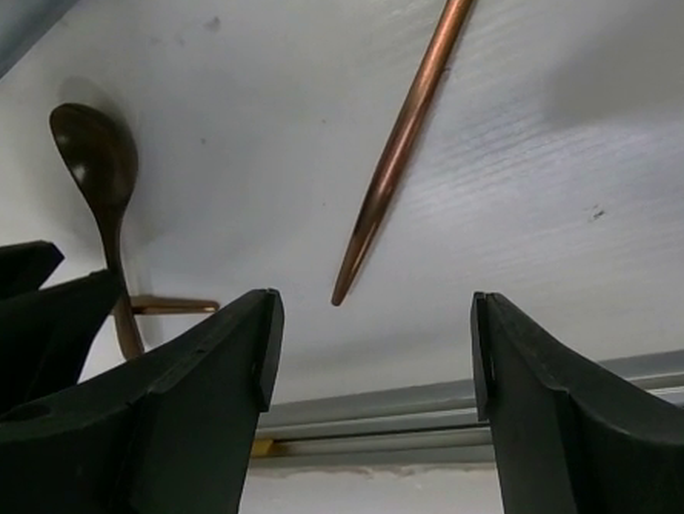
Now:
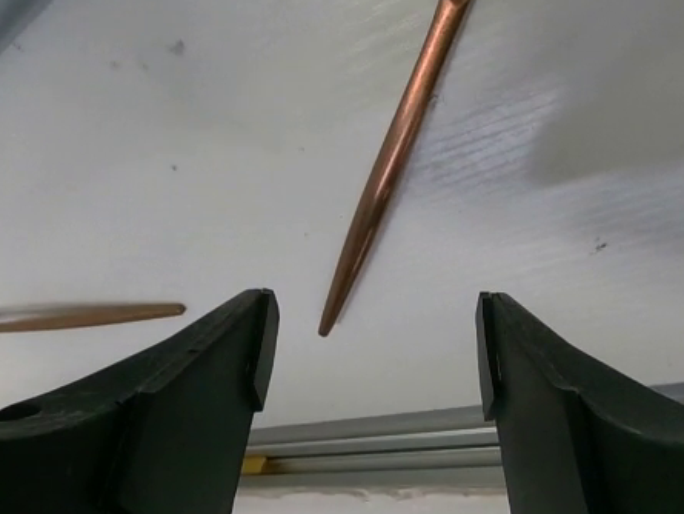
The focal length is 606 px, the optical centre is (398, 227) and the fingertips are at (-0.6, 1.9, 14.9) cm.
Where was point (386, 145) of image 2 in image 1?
[401, 119]
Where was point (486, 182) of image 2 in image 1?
[493, 152]
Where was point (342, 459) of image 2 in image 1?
[346, 441]
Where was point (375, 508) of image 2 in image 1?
[379, 486]
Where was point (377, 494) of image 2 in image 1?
[380, 472]
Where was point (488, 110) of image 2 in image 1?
[497, 82]
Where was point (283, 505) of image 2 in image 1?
[289, 485]
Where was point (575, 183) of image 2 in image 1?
[576, 150]
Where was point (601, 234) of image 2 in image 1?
[599, 201]
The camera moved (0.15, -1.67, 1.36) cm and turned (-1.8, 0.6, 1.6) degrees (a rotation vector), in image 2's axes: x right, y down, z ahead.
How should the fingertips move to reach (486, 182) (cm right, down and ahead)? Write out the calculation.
Match in image 1: (493, 152)
Lens distortion: small
Corrected for the turn = (493, 152) rotated by (1.8, -0.6, -1.6) degrees = (485, 130)
Disparity in y = 130 − 182 = -52 px
Pixels from centre = 130 − 227 = -97 px
Depth = (focal length × move down − pixels from centre × move ahead) ÷ disparity = (606 × (-1.67) − (-97) × 1.36) ÷ (-52) = (-1012.02 − (-131.92)) ÷ (-52) = -880.1 ÷ (-52) = 16.9 cm
Right of the camera = (x − centre x) × depth ÷ focal length = (486 − 398) × 16.9 ÷ 606 = 2.5 cm
Down from the camera = (y − centre y) × depth ÷ focal length = (182 − 227) × 16.9 ÷ 606 = -1.3 cm
From the fingertips = (right, down, depth) − fingertips = (2.5, -1.3, 16.9) − (-0.6, 1.9, 14.9) = (3.1, -3.2, 2.0) cm
Between the fingers? no
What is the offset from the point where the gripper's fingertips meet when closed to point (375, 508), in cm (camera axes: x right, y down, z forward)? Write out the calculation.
Match in image 1: (379, 486)
Lens distortion: small
Corrected for the turn = (379, 486) rotated by (1.8, -0.6, -1.6) degrees = (380, 464)
Disparity in y = 464 − 508 = -44 px
Pixels from centre = 464 − 227 = 237 px
Depth = (focal length × move down − pixels from centre × move ahead) ÷ disparity = (606 × (-1.67) − 237 × 1.36) ÷ (-44) = (-1012.02 − 322.32) ÷ (-44) = -1334.34 ÷ (-44) = 30.3 cm
Right of the camera = (x − centre x) × depth ÷ focal length = (375 − 398) × 30.3 ÷ 606 = -1.1 cm
Down from the camera = (y − centre y) × depth ÷ focal length = (508 − 227) × 30.3 ÷ 606 = 14.1 cm
From the fingertips = (right, down, depth) − fingertips = (-1.1, 14.1, 30.3) − (-0.6, 1.9, 14.9) = (-0.5, 12.2, 15.4) cm
Between the fingers? no
